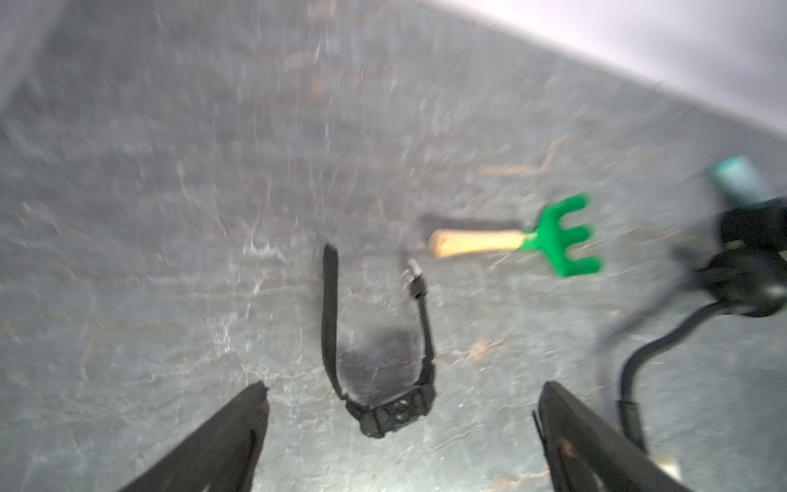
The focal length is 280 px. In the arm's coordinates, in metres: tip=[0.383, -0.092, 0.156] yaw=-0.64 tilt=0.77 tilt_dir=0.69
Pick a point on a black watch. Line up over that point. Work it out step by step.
Black watch: at (400, 411)
Going straight down, the gripper lands at: (358, 356)
Error right in the picture ≈ 0.026 m
Error up in the picture ≈ -0.029 m
Picture right, in the arm's axes = (cos(yaw), sin(yaw)) = (cos(-0.64), sin(-0.64)) = (0.802, -0.597)
Picture up, in the arm's axes = (-sin(yaw), cos(yaw)) = (0.597, 0.802)
Move = error right × picture right + error up × picture up = 0.026 × (0.802, -0.597) + (-0.029) × (0.597, 0.802) = (0.004, -0.039) m
New position = tip + move = (0.383, -0.092) + (0.004, -0.039) = (0.387, -0.131) m
Distance to move = √(0.004² + (-0.039)²) = 0.039 m
Lined up before the move (within 0.02 m)? 0.039 ≥ 0.02, so no
